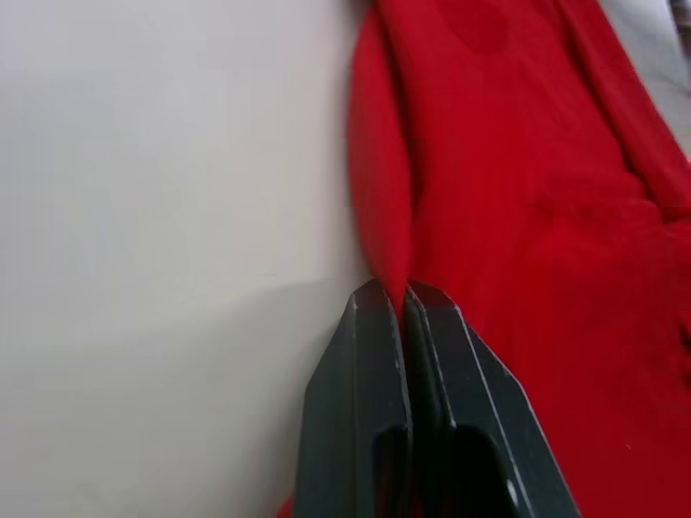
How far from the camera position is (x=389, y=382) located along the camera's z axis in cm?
6.0

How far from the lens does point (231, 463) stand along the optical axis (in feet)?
0.25

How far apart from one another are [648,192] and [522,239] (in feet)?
0.32

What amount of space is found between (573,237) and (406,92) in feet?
0.24

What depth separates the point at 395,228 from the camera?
0.09m

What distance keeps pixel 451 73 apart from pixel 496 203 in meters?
0.04

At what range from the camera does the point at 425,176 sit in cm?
10.5

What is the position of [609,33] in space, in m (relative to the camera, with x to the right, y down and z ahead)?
(0.131, -0.112, 0.210)

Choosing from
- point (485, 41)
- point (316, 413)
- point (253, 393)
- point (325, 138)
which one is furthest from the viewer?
point (485, 41)

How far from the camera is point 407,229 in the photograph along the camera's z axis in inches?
3.74

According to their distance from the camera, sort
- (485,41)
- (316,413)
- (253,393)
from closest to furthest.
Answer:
(316,413) → (253,393) → (485,41)

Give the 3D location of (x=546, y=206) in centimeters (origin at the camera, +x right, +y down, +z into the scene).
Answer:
(6.5, -1.7, 13.8)

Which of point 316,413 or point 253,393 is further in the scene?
point 253,393

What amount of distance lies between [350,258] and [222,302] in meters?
0.03

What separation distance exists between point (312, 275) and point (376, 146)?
1.34 inches

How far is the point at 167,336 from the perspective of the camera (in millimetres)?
80

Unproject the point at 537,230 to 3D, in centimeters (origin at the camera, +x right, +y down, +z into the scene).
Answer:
(5.8, -0.9, 12.9)

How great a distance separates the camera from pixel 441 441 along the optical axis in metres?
0.06

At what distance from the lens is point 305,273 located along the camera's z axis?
9.8 centimetres

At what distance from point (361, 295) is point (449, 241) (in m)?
0.04

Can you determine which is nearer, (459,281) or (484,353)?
(484,353)

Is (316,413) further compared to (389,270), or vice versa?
(389,270)

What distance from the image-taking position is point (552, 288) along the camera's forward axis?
12.1 cm
